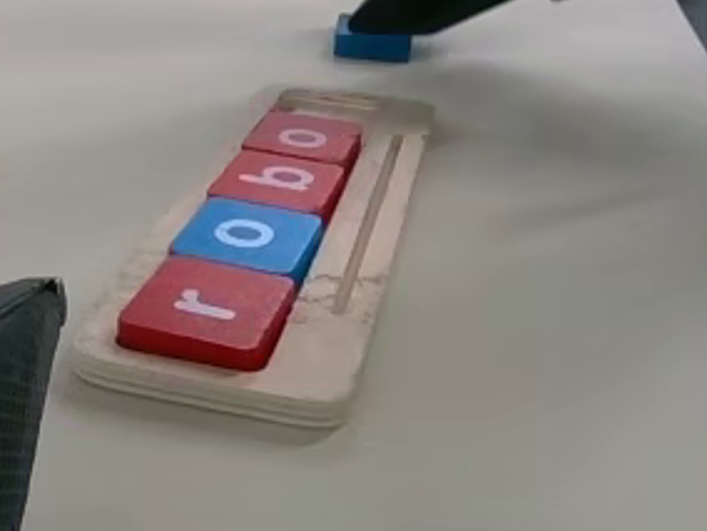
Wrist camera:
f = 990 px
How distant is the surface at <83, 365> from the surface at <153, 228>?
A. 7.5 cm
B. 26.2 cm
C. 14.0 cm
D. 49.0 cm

A

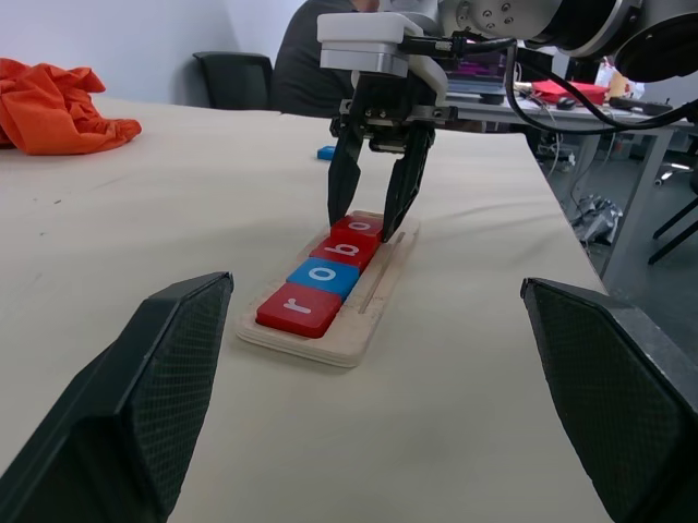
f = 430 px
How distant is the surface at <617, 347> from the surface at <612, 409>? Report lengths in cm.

1.0 cm

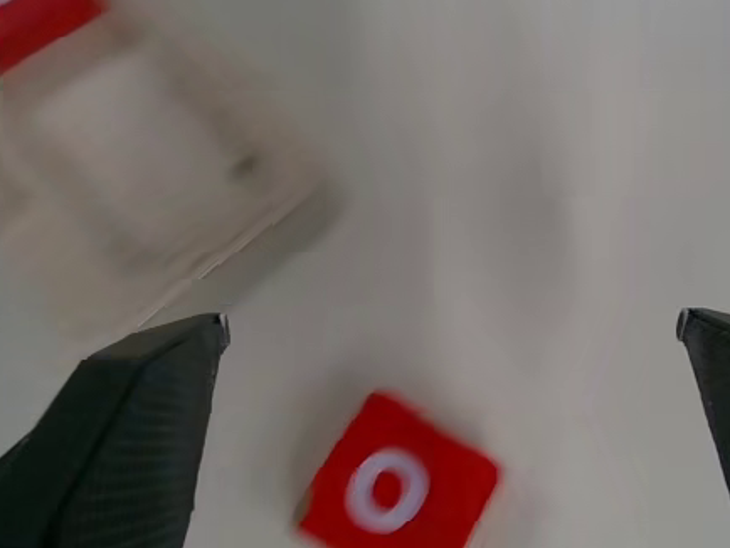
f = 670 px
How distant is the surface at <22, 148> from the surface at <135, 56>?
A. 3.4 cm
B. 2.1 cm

A

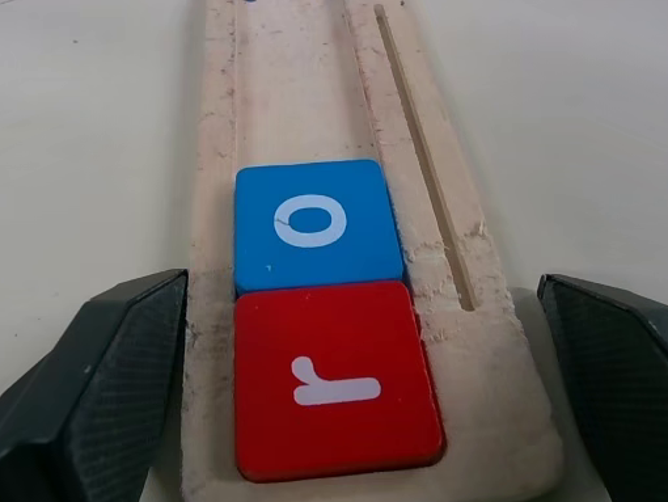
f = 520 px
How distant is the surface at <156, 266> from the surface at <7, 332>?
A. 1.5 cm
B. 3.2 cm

B

